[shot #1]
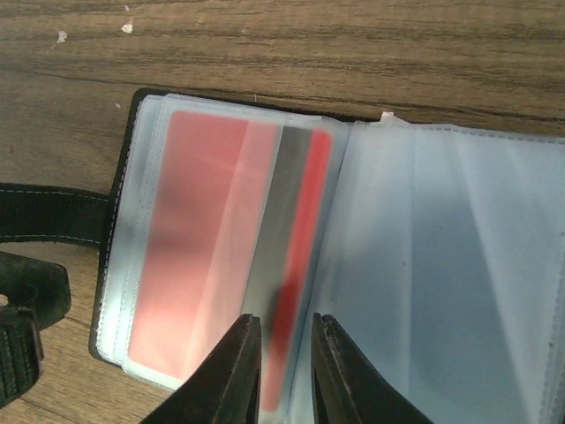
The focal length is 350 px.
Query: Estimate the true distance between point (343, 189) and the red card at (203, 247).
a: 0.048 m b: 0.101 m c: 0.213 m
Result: a: 0.048 m
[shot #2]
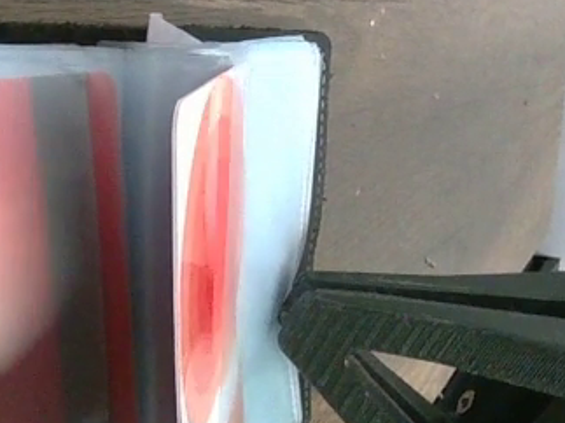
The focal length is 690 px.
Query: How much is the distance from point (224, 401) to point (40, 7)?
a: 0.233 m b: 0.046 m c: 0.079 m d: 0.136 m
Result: c: 0.079 m
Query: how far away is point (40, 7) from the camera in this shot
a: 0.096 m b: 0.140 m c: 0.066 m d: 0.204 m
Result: a: 0.096 m
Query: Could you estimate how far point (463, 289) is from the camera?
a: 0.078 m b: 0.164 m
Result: b: 0.164 m
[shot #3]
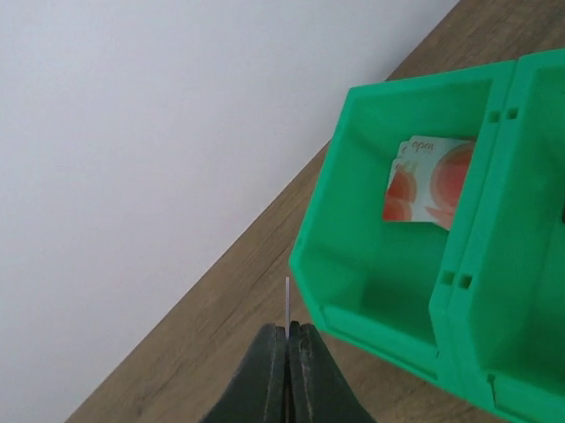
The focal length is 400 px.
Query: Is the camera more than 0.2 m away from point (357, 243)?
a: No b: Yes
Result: b: Yes
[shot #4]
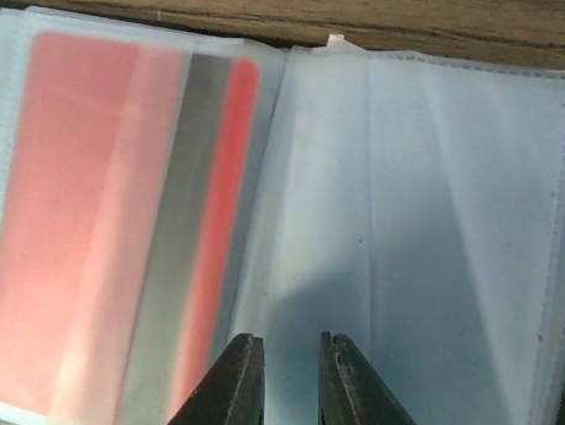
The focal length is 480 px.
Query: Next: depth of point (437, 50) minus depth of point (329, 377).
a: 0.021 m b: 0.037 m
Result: a: 0.021 m
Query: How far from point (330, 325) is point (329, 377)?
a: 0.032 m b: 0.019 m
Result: b: 0.019 m
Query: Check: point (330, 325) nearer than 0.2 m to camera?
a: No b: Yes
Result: b: Yes
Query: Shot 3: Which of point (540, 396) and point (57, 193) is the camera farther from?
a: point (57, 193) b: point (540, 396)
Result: a: point (57, 193)
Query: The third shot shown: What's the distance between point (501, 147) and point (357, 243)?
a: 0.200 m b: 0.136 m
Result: b: 0.136 m
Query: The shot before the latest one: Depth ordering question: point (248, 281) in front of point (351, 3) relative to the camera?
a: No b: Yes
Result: a: No
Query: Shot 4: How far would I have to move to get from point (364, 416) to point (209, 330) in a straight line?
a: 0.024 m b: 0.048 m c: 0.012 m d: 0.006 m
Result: b: 0.048 m
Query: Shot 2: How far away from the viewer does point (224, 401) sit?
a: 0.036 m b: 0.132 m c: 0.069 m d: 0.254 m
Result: b: 0.132 m
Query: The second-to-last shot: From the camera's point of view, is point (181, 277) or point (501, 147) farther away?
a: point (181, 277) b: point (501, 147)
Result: a: point (181, 277)
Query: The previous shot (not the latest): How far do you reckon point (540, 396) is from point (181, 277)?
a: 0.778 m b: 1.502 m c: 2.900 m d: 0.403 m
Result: d: 0.403 m
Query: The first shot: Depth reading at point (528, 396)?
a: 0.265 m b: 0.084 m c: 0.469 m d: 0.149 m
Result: b: 0.084 m
